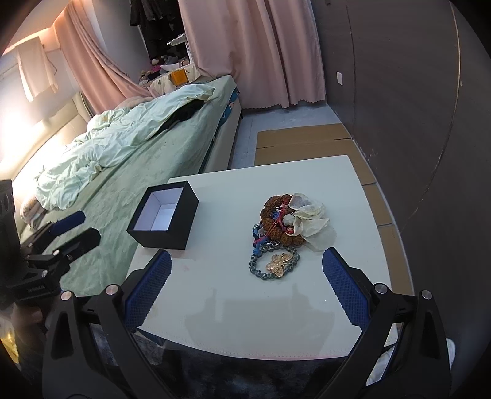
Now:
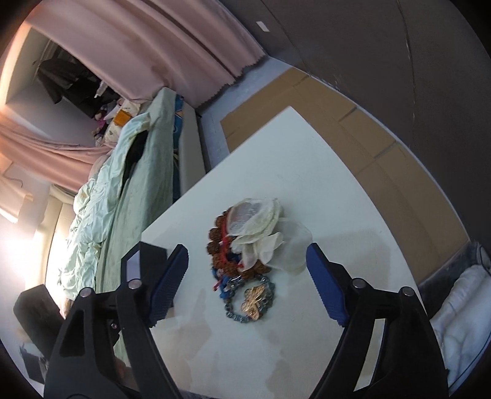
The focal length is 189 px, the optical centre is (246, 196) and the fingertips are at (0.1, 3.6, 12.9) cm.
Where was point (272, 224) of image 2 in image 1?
[319, 215]
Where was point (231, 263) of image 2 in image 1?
[276, 229]
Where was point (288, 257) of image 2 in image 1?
[320, 240]
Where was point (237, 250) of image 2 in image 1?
[288, 221]
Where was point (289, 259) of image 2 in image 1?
[320, 242]
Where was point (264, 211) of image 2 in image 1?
[315, 205]
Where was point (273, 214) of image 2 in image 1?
[321, 210]
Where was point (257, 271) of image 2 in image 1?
[294, 242]
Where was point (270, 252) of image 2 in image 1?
[316, 229]
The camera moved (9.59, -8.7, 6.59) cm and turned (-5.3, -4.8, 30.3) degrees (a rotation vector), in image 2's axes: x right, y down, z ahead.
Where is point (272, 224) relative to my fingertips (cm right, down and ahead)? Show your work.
Same point in image 1: (319, 215)
Lens distortion: small
With the camera's turn undone = (319, 215) rotated by (5.3, 4.8, -30.3) degrees = (333, 153)
Disparity in y = 153 - 224 = -71 px
Pixels from centre = 153 - 196 = -43 px
Depth = (focal length · move down - pixels from centre · move ahead) / disparity = (189 · (-8.7) - (-43) · 6.59) / (-71) = (-1644.3 - (-283.37)) / (-71) = -1360.93 / (-71) = 19.2 cm
Right of the camera ≈ 2.8 cm
Down from the camera ≈ 2.9 cm
Offset = (right, down, depth) - fingertips = (2.8, 2.9, 19.2) - (0.1, 3.6, 12.9) = (2.7, -0.7, 6.3) cm
Between the fingers? no
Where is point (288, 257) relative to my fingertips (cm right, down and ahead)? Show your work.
Same point in image 1: (320, 240)
Lens distortion: small
With the camera's turn undone = (320, 240) rotated by (5.3, 4.8, -30.3) degrees = (346, 175)
Disparity in y = 175 - 257 = -82 px
Pixels from centre = 175 - 196 = -21 px
Depth = (focal length · move down - pixels from centre · move ahead) / disparity = (189 · (-8.7) - (-21) · 6.59) / (-82) = (-1644.3 - (-138.39)) / (-82) = -1505.91 / (-82) = 18.4 cm
Right of the camera ≈ 4.4 cm
Down from the camera ≈ 6.2 cm
Offset = (right, down, depth) - fingertips = (4.4, 6.2, 18.4) - (0.1, 3.6, 12.9) = (4.3, 2.6, 5.5) cm
Between the fingers? no
